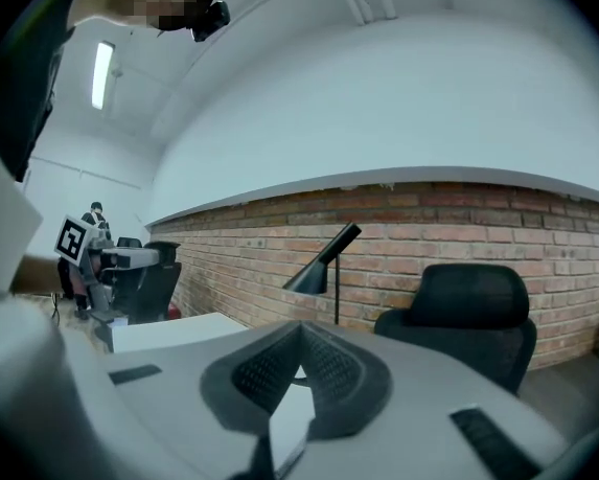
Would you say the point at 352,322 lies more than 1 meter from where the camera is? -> No.
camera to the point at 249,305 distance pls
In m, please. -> Maybe 0.790 meters.
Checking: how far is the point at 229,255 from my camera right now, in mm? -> The depth is 942 millimeters.
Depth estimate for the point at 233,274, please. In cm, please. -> The camera is 89.5 centimeters from the point at 233,274.
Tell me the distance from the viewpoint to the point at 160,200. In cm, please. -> Somewhere near 183.4 centimeters.
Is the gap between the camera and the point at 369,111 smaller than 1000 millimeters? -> Yes.
